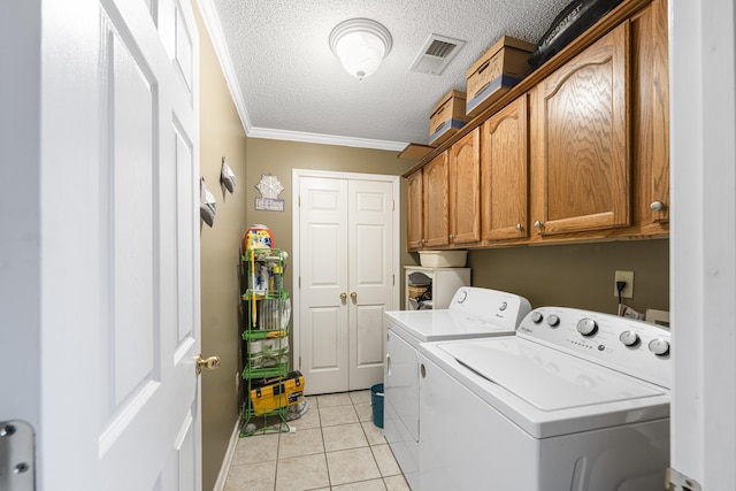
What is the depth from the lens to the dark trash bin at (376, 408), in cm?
225.4
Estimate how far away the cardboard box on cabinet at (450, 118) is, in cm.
202.3
